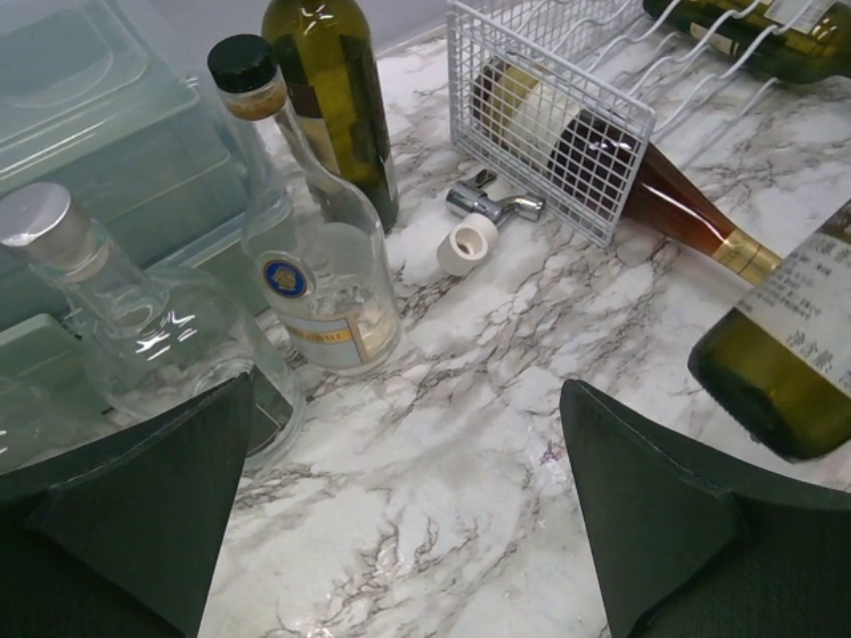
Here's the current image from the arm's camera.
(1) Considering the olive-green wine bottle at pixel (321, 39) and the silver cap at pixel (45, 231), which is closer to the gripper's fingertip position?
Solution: The silver cap.
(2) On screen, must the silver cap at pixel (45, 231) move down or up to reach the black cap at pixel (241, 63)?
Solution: Up.
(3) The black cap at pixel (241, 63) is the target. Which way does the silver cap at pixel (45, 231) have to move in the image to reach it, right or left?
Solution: Right.
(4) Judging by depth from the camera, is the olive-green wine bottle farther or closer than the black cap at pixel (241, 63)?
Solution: Farther.
